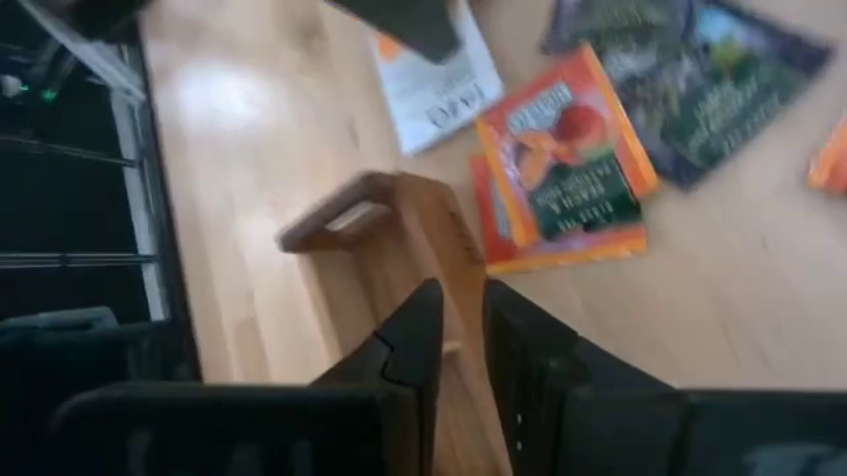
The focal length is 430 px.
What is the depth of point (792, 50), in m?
0.15
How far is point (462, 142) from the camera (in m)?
0.23
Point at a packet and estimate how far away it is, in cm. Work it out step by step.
Pixel: (569, 163)
Opposite edges: (527, 87), (595, 231)
Size in the image = √((595 − 527)² + (231 − 87)²) = 159 px
Actual size ≈ 7.7 cm
Distance from the camera = focal length × actual size / size in the image = 430 × 7.7 / 159 = 20.8 cm
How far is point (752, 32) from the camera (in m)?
0.16
